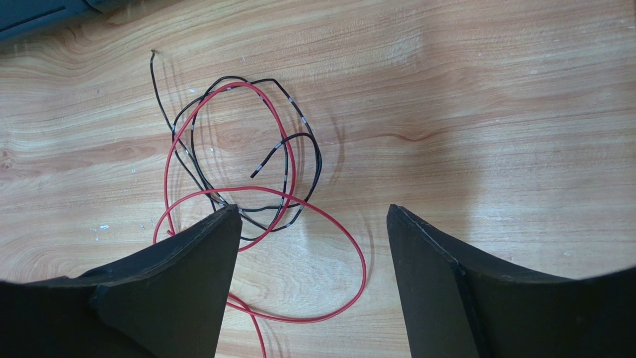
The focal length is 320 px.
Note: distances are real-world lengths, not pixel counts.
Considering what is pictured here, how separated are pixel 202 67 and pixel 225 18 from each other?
0.033 meters

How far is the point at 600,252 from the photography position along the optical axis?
140 millimetres

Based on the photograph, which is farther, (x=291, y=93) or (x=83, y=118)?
(x=83, y=118)

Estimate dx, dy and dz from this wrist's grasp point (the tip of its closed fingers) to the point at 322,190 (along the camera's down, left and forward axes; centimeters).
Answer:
(-1.0, -0.5, 3.2)

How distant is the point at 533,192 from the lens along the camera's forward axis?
5.79 inches

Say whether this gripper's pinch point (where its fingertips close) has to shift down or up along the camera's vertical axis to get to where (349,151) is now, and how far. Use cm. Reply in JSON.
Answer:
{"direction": "up", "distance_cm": 3.1}

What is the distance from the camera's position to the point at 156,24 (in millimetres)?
210

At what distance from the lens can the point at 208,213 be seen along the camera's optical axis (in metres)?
0.209

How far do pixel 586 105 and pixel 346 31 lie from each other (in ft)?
0.381

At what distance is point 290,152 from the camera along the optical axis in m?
0.178

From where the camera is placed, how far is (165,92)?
21.2 cm

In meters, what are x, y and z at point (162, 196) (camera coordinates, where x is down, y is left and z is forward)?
(0.013, 0.104, 0.220)

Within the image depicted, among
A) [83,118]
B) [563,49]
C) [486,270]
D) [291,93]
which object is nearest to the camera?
[486,270]

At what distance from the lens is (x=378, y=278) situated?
17.5 cm

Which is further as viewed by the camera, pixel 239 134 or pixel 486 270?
pixel 239 134

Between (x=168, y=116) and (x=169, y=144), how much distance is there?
0.063 ft

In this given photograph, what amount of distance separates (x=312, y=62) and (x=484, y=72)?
87 mm

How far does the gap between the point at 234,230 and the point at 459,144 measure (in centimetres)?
11.4

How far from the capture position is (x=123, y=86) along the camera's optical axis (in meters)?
0.224

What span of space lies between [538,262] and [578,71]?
87 mm

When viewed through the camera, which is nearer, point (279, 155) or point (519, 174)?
point (519, 174)

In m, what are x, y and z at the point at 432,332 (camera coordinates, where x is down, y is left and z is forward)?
(0.045, -0.035, 0.093)

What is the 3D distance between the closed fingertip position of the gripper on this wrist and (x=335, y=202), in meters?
0.033

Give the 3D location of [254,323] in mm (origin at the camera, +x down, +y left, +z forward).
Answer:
(90, 37, 197)

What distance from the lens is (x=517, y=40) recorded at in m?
0.144

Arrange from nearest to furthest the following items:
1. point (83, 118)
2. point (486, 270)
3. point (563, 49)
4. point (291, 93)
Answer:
1. point (486, 270)
2. point (563, 49)
3. point (291, 93)
4. point (83, 118)

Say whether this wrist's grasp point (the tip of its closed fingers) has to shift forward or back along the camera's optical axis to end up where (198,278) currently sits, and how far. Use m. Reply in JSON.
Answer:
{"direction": "back", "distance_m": 0.051}
